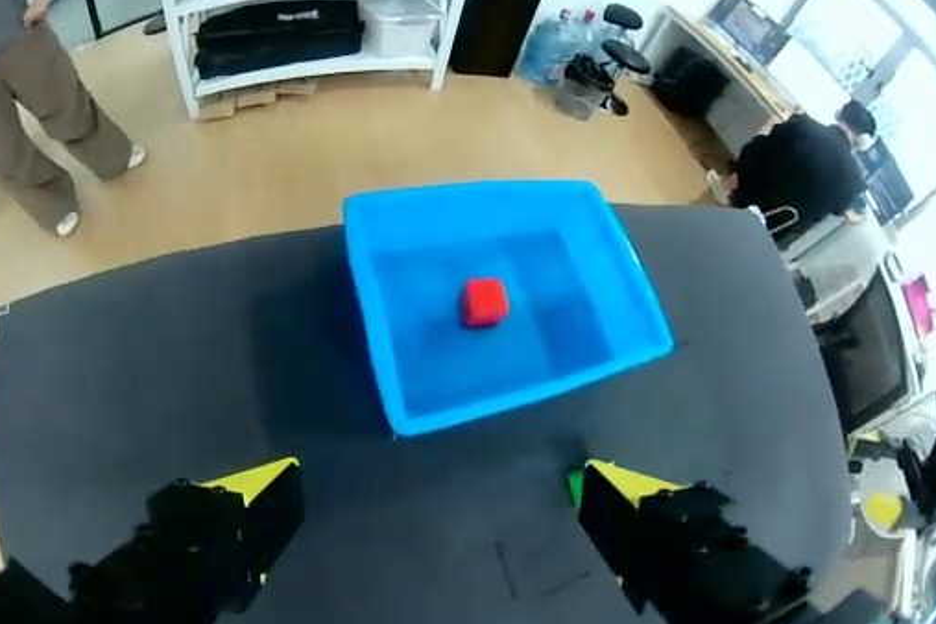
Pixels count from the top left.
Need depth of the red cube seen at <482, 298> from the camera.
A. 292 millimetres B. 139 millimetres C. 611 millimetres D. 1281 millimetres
A. 292 millimetres
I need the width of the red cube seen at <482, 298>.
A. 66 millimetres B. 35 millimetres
B. 35 millimetres
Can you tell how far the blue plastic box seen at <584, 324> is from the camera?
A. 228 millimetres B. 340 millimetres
B. 340 millimetres
